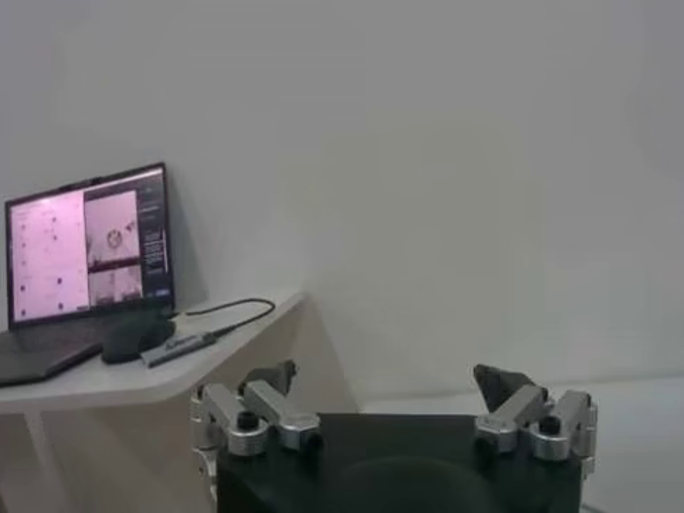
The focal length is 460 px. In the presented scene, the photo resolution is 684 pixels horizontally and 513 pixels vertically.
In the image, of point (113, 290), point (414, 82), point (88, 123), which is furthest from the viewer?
point (88, 123)

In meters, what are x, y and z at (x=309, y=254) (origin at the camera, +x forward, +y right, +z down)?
(0.784, -0.053, -0.003)

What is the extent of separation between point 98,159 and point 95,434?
560 millimetres

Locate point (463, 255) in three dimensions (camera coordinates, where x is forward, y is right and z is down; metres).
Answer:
(0.698, 0.187, -0.001)

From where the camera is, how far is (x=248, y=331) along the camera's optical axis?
0.583 m

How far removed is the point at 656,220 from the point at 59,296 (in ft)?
3.340

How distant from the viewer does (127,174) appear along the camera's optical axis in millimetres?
876

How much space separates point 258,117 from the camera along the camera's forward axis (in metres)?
0.795

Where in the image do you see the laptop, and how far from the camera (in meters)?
(75, 272), 0.889 meters

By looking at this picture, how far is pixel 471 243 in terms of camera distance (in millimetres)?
693

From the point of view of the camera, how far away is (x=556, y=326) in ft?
2.172

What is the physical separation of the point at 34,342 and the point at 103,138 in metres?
0.401

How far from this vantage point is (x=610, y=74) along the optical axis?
0.609 metres

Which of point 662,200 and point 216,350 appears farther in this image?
point 662,200

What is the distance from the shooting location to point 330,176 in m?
0.760

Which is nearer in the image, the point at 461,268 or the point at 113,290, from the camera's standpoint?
the point at 461,268

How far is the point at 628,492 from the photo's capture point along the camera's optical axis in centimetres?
43.5

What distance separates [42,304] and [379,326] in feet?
2.146
